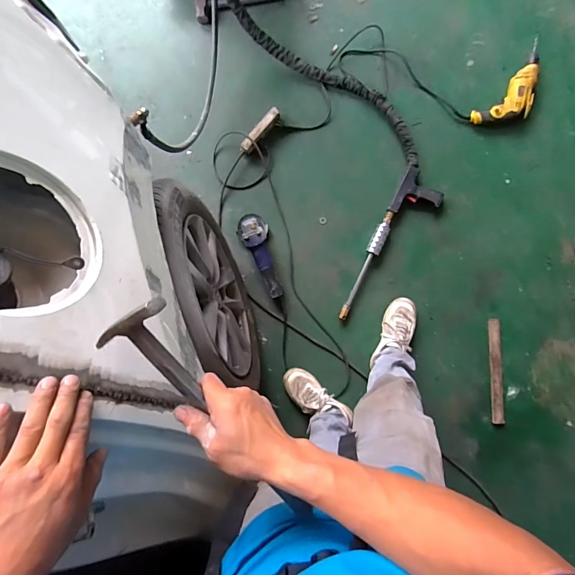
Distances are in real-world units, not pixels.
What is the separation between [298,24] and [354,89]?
346 millimetres

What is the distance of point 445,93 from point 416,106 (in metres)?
0.115

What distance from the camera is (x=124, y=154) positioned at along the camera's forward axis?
584 mm

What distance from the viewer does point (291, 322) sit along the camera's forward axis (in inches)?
50.71

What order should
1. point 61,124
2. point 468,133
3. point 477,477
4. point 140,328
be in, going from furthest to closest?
point 468,133, point 477,477, point 61,124, point 140,328

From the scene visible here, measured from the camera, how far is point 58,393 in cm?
36.4

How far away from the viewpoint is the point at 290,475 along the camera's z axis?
0.354m

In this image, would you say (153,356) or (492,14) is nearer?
(153,356)

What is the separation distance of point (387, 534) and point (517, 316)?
1167 millimetres

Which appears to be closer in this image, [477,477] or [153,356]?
[153,356]

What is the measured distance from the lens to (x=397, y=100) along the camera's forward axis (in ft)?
4.421

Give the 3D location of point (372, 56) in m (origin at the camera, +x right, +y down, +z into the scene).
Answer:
(0.307, -0.833, 1.340)

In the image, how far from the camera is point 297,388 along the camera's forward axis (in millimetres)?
1219

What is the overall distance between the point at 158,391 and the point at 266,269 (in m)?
0.822

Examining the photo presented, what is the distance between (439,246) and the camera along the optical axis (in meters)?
1.295

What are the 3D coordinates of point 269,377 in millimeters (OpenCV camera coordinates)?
(-62, 311, 1279)

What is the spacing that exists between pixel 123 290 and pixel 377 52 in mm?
1324

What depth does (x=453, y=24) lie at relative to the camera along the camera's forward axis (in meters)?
1.416

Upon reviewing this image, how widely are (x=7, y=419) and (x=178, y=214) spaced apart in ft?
1.752

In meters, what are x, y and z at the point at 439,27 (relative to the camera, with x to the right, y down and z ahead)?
(0.573, -0.979, 1.401)

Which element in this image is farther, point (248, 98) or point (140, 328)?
point (248, 98)

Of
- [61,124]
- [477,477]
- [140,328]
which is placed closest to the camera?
[140,328]

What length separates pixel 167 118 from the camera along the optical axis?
4.472 feet
